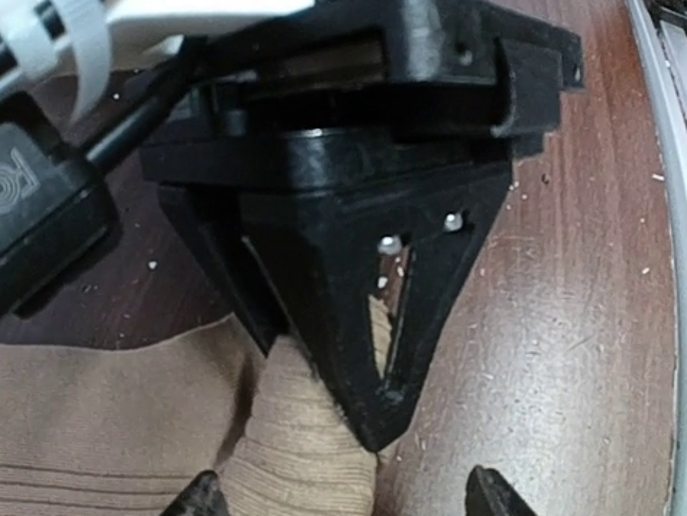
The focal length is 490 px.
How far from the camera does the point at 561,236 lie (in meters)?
0.18

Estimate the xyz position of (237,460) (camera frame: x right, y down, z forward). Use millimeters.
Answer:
(-26, 51, 113)

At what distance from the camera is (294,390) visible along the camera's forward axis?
0.367ft

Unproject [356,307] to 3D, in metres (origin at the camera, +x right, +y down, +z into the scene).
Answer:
(0.002, 0.009, 0.089)

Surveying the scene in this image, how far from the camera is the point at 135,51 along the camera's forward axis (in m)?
0.07

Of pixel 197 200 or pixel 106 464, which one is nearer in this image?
pixel 197 200

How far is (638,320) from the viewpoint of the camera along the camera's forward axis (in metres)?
0.16

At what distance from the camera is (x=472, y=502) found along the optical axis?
91mm

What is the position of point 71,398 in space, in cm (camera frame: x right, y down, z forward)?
(-9.2, 4.8, 14.3)

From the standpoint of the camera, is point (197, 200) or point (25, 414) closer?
point (197, 200)

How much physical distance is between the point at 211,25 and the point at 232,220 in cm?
5.2

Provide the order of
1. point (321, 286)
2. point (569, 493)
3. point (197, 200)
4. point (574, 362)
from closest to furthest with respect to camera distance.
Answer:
1. point (321, 286)
2. point (197, 200)
3. point (569, 493)
4. point (574, 362)

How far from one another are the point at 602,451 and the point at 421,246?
3.95 inches

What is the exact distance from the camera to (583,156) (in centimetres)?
20.2

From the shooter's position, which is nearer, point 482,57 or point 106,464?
point 482,57

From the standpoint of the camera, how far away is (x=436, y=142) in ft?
0.29

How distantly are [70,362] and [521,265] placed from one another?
167 mm

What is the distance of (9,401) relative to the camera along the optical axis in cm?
14.1

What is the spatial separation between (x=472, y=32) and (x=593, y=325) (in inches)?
5.34

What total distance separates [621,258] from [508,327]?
61 mm

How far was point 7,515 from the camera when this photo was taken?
0.12m

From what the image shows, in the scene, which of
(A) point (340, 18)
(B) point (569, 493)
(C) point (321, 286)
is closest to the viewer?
(A) point (340, 18)

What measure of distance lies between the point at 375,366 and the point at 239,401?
5.8 cm
